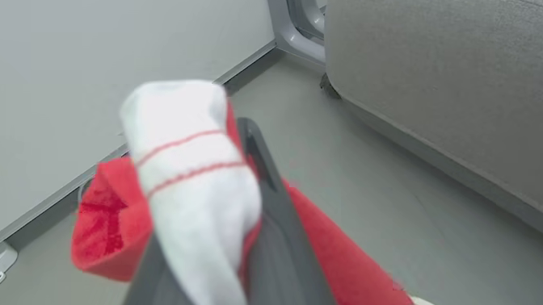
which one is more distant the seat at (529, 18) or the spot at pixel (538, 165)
spot at pixel (538, 165)
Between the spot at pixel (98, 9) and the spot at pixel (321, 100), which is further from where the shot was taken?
spot at pixel (321, 100)
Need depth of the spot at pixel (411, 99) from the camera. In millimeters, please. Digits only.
519
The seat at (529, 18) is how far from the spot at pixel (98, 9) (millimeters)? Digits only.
537
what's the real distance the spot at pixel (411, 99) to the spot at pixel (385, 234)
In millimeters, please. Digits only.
210
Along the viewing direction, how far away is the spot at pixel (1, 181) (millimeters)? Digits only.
590
